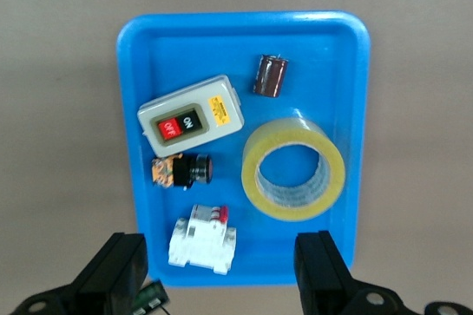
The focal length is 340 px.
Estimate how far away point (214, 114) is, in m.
0.345
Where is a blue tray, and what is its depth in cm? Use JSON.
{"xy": [168, 52], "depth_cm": 37.6}
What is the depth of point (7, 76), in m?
0.383
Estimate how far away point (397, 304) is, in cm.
9.4
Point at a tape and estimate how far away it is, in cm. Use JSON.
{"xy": [300, 202], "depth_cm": 38.8}
